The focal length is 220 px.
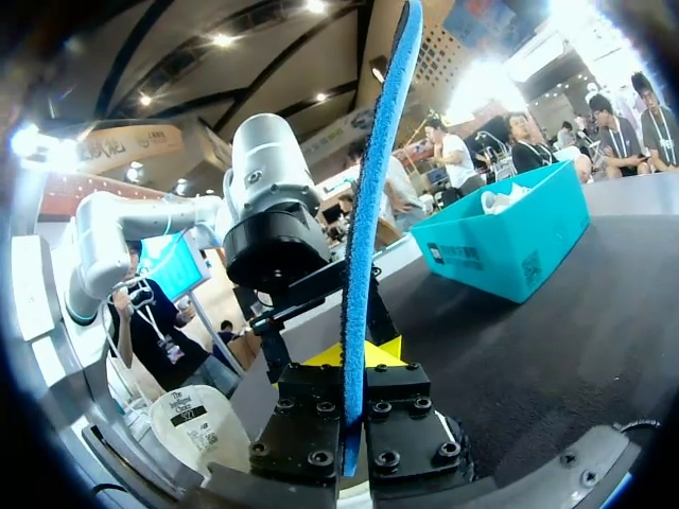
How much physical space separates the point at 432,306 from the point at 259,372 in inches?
19.51

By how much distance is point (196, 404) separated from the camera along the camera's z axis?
116mm

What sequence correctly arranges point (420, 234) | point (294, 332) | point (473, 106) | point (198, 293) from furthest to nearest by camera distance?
point (473, 106) > point (198, 293) > point (294, 332) > point (420, 234)

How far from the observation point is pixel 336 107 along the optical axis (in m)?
5.974

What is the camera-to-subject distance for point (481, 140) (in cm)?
469.3

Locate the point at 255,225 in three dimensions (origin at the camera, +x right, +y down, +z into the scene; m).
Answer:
(-0.069, -0.025, 0.143)

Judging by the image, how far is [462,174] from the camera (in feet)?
5.721

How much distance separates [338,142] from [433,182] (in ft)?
10.311

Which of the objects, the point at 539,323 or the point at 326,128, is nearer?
the point at 539,323

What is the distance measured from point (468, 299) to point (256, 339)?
172.6 cm

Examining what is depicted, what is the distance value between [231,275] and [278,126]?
0.226m

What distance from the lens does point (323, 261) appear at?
190mm

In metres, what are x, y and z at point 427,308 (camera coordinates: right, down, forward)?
(0.148, 0.097, 0.435)

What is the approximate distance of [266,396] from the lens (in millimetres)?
393

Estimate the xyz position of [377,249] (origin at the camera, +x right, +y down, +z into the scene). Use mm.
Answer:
(142, -70, 1409)

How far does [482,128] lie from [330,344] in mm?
6534

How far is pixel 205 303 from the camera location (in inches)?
124.89

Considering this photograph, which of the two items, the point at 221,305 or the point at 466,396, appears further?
the point at 221,305

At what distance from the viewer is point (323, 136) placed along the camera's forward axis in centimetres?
622.3

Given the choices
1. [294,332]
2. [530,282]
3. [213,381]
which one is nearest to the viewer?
[530,282]

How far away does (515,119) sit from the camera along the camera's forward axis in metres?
1.107

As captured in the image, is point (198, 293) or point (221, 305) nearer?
point (198, 293)

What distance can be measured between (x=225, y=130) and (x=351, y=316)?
23.422ft
